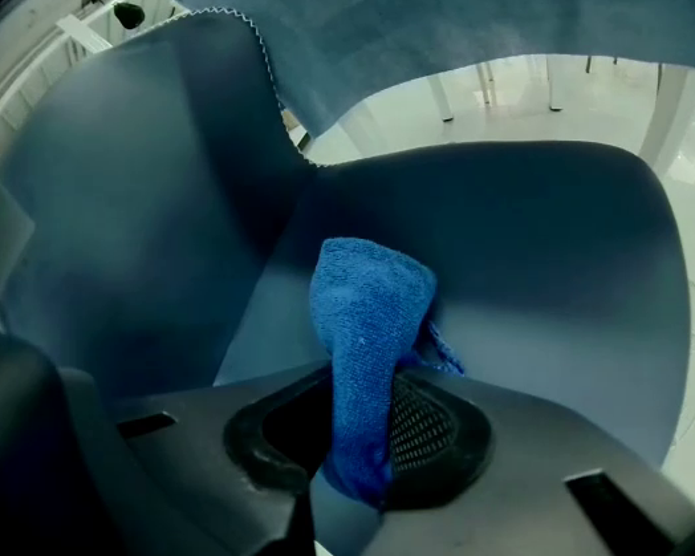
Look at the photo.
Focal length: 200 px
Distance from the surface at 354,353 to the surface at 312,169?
about 10.0 inches
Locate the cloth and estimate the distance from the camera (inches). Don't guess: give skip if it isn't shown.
365,347, 3.3 inches
